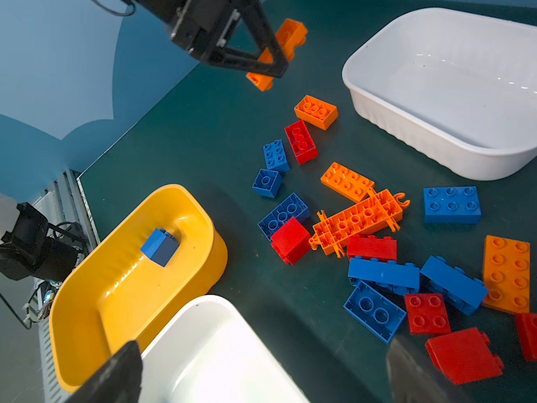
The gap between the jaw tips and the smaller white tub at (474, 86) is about 43.7 centimetres.
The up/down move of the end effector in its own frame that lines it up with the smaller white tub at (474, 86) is 4.5 centimetres up.
